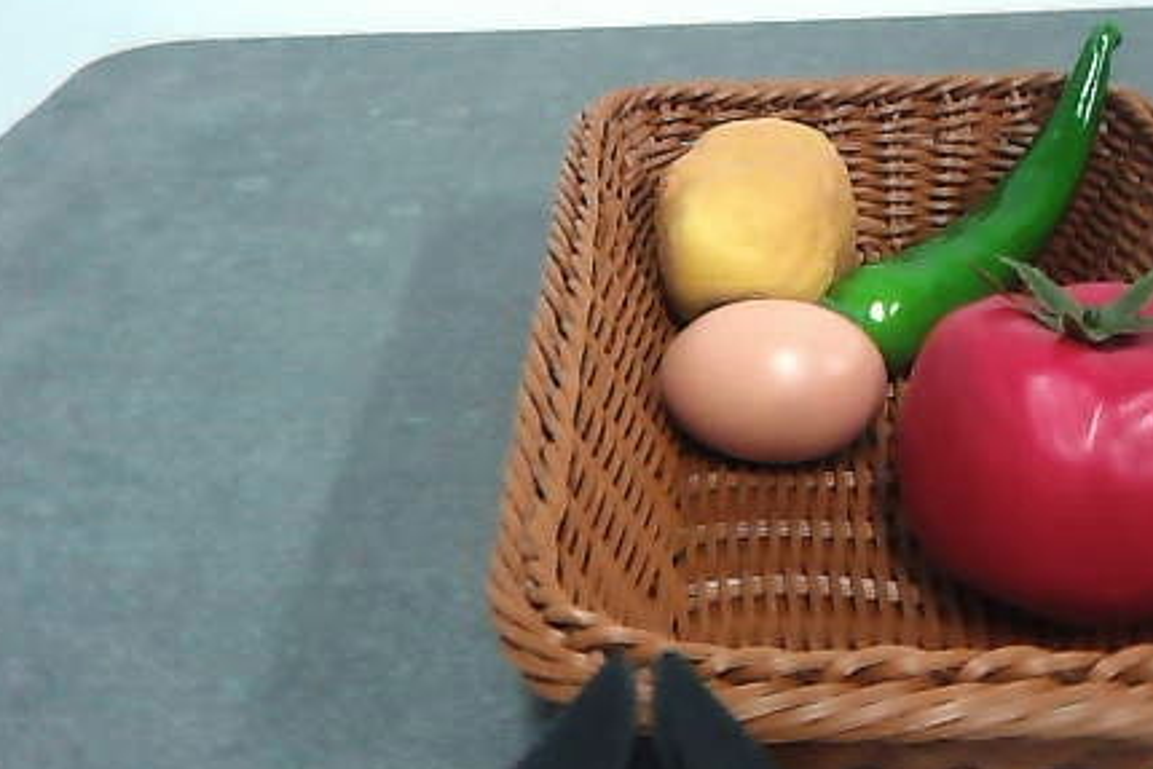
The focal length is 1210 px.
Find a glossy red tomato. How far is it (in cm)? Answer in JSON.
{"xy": [1087, 446], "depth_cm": 23.7}
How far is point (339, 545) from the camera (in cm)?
32.3
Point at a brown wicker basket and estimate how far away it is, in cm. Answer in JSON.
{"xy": [601, 561], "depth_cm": 25.6}
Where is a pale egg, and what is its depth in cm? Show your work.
Position in the image: (773, 379)
Edges: (658, 383), (886, 383)
Apparent span = 886 − 658 = 228 px
Actual span ≈ 5.9 cm
Depth = focal length × actual span / apparent span = 1210 × 5.9 / 228 = 31.3 cm
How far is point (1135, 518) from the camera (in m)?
0.24
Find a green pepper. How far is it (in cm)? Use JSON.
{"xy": [988, 234], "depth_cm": 37.7}
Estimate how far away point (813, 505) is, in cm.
31.6
